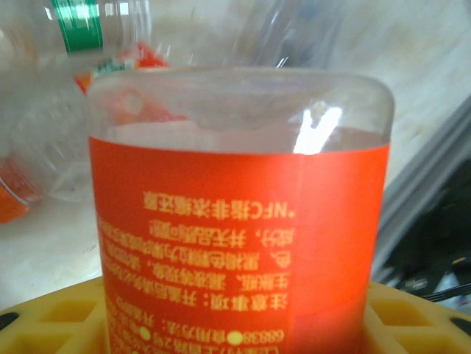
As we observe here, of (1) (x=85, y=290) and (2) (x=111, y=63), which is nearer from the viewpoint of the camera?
(1) (x=85, y=290)

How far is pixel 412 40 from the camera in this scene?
1.068 ft

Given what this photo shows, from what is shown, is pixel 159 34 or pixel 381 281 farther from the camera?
pixel 381 281

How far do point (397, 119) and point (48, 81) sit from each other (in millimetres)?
317

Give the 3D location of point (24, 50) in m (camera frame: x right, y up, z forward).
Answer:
(-0.119, 0.075, 0.166)

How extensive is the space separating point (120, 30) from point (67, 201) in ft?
0.33

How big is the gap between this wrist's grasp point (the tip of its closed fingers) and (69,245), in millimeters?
124

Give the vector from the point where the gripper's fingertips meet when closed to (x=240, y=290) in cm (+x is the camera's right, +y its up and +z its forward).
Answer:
(0.1, 1.5, -4.3)

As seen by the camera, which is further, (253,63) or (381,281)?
(381,281)

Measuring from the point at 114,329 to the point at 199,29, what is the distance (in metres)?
0.21

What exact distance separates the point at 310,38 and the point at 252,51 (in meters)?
0.07

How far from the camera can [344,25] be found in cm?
28.0

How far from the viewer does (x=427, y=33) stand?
339mm

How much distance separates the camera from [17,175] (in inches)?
5.35

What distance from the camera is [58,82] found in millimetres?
172

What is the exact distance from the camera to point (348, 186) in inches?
2.07

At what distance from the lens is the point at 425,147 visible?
0.33 metres

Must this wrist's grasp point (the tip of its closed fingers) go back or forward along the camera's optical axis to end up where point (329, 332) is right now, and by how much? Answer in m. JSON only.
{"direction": "back", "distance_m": 0.038}

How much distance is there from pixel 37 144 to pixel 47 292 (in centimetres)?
8.5

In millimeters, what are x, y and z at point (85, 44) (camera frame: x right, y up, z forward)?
(-76, 70, 149)

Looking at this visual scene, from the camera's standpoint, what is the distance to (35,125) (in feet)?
0.55

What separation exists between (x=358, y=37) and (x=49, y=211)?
307 mm

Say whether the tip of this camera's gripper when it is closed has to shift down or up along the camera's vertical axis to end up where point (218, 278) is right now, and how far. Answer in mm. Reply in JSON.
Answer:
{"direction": "up", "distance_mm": 17}

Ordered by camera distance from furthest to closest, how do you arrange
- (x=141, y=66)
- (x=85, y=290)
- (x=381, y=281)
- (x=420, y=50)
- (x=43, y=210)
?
1. (x=420, y=50)
2. (x=381, y=281)
3. (x=43, y=210)
4. (x=141, y=66)
5. (x=85, y=290)

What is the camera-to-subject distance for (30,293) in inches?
6.34

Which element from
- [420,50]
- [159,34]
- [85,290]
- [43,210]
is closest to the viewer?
[85,290]

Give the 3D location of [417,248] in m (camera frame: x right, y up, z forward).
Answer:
(0.197, -0.072, 0.302)
